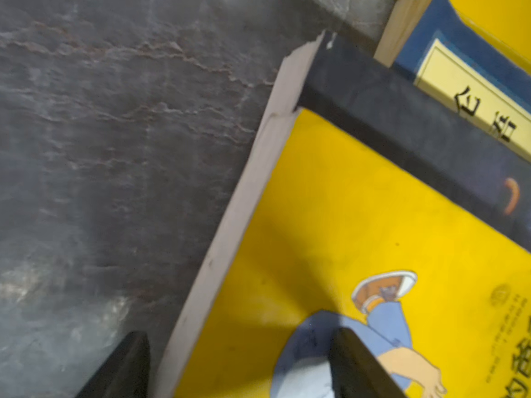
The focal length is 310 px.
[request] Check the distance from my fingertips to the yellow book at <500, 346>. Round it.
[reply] 0.10 meters
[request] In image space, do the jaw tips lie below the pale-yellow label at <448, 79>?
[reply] yes
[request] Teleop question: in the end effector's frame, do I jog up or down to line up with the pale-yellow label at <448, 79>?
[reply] up
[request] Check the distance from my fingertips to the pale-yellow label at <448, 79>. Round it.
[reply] 0.13 meters
